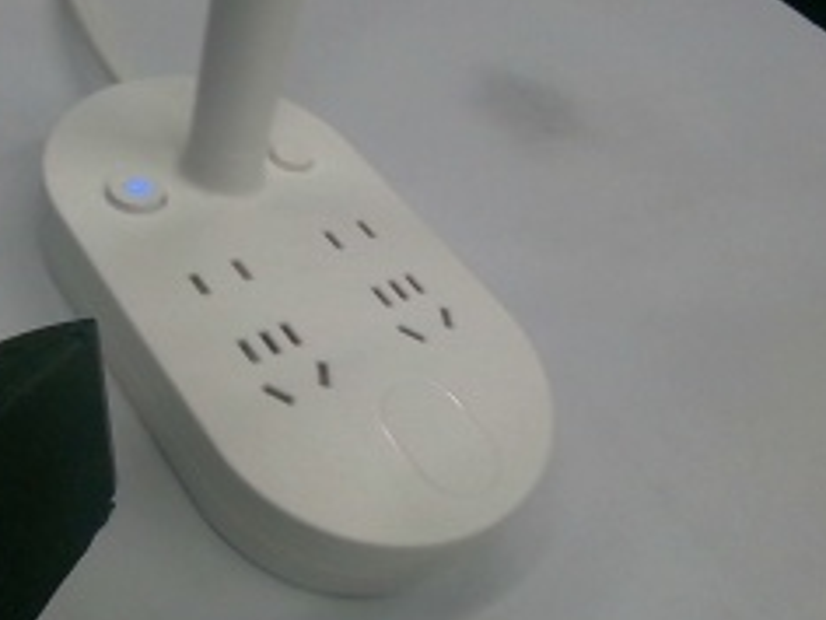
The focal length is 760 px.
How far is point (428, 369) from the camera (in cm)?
20.2
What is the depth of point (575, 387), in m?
0.257
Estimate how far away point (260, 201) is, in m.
0.225
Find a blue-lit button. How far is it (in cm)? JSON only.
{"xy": [134, 190], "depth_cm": 20.9}
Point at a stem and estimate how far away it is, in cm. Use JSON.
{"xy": [253, 33], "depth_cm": 18.6}
